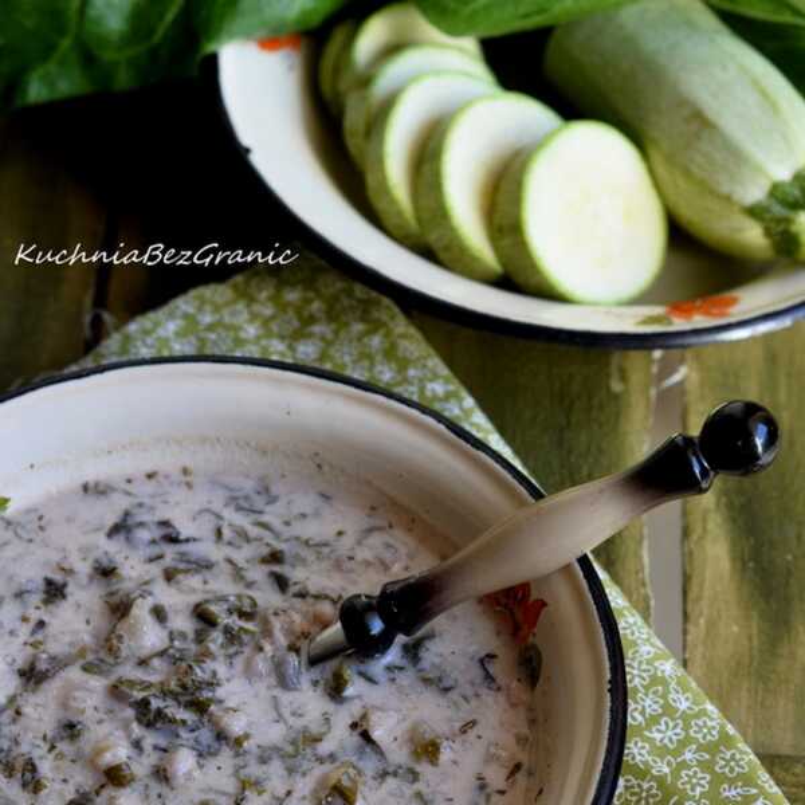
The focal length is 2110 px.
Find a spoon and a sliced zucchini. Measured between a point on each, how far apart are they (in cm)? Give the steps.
Spoon: at (553, 530), depth ≈ 47.0 cm
Sliced zucchini: at (474, 177), depth ≈ 60.0 cm
Offset in the image plane ≈ 9.3 cm
Depth offset = 60.0 - 47.0 = 13.0 cm
Straight-line distance = sqrt(offset in the image plane^2 + depth offset^2) = sqrt(9.3^2 + 13.0^2) = 16.0 cm
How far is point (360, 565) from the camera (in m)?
0.52
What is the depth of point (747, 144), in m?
0.60
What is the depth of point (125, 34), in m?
0.63
